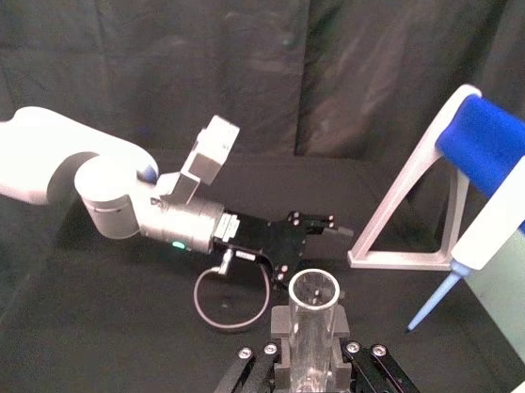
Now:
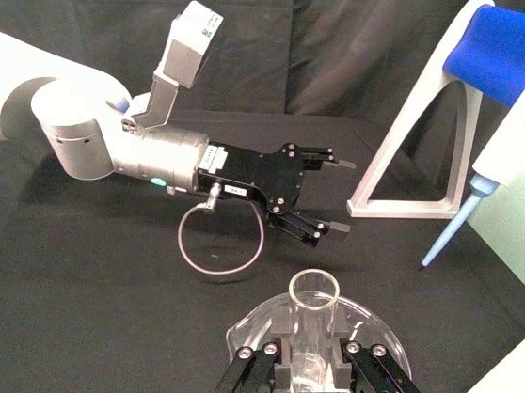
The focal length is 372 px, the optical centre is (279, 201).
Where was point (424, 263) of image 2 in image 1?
[410, 327]
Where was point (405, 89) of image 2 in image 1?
[408, 136]
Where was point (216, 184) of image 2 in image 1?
[229, 250]
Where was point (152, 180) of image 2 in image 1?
[174, 243]
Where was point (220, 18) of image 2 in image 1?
[237, 129]
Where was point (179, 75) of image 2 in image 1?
[201, 176]
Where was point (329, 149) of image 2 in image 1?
[330, 217]
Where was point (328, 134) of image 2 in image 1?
[335, 179]
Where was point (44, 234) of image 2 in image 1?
[75, 280]
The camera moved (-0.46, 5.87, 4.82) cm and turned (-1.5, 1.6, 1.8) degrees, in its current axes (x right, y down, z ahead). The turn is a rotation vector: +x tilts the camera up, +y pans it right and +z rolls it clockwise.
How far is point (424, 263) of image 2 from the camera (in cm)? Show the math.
Match in image 1: (410, 327)
Lens distortion: small
Without the rotation = (410, 327) rotated by (1.5, -1.6, -1.8) degrees = (401, 311)
Parallax in y = 311 - 263 = 48 px
Pixels from centre = 311 - 201 = 110 px
Depth = (focal length * move down - pixels from centre * move ahead) / parallax = (372 * 5.87 - 110 * 4.82) / 48 = (2183.64 - 530.2) / 48 = 1653.44 / 48 = 34.4 cm
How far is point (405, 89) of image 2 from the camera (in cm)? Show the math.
Match in image 1: (408, 136)
Lens distortion: small
Without the rotation = (408, 136) rotated by (1.5, -1.6, -1.8) degrees = (395, 123)
Parallax in y = 123 - 89 = 34 px
Pixels from centre = 123 - 201 = -78 px
Depth = (focal length * move down - pixels from centre * move ahead) / parallax = (372 * 5.87 - (-78) * 4.82) / 34 = (2183.64 - (-375.96)) / 34 = 2559.6 / 34 = 75.3 cm
